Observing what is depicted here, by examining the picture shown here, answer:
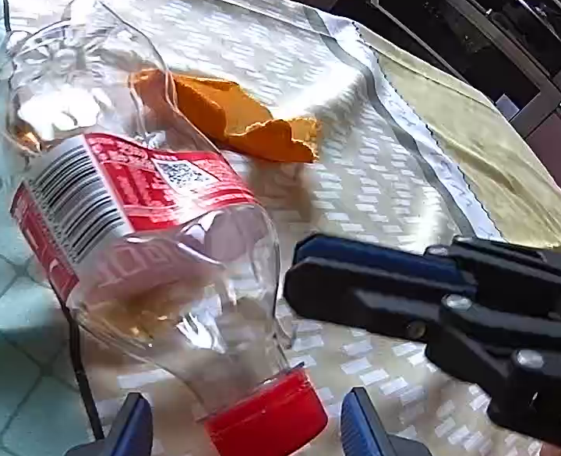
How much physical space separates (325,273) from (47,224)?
7.5 centimetres

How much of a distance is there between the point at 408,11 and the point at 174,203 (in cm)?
174.1

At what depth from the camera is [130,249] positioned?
97 millimetres

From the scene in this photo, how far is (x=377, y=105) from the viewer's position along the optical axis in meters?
0.379

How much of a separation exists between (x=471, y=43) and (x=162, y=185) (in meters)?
1.743

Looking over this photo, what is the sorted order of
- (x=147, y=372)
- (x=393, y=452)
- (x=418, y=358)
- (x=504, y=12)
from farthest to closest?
1. (x=504, y=12)
2. (x=418, y=358)
3. (x=147, y=372)
4. (x=393, y=452)

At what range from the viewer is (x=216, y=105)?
8.24 inches

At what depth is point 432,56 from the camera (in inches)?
63.17

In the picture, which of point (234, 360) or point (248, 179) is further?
point (248, 179)

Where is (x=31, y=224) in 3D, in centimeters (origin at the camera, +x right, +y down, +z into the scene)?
(-5.8, -0.2, 10.2)

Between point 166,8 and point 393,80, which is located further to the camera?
point 393,80

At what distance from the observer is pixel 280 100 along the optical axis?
11.30 inches

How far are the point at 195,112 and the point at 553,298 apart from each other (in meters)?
0.162

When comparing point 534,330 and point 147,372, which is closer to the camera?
point 534,330

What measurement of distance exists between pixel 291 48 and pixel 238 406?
31.3cm

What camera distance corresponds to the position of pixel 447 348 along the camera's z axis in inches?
4.62

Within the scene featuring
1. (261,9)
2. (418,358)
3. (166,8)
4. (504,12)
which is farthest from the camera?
(504,12)

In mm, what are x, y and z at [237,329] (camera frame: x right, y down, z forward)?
(-10, 24, 111)

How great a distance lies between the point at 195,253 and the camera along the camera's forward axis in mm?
108

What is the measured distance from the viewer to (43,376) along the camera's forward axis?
0.368ft

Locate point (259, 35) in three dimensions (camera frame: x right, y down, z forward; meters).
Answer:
(-0.014, -0.145, 0.341)

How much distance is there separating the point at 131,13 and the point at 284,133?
5.26 inches

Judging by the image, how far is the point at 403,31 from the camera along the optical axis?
161.3 centimetres
